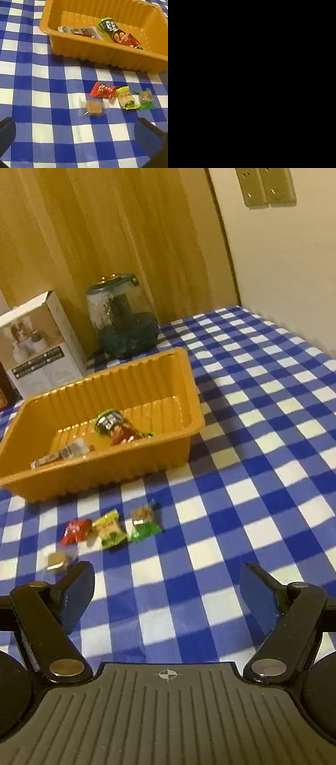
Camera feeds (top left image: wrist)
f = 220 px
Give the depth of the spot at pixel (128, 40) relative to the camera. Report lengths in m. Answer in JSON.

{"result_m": 0.413}

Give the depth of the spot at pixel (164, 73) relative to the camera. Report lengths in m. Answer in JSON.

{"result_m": 0.426}

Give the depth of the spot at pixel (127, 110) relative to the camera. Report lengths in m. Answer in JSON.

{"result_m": 0.336}

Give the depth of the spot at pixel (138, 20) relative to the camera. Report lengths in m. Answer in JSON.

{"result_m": 0.504}

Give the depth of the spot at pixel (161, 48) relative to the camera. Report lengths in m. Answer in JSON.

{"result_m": 0.438}

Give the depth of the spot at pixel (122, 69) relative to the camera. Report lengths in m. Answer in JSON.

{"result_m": 0.399}

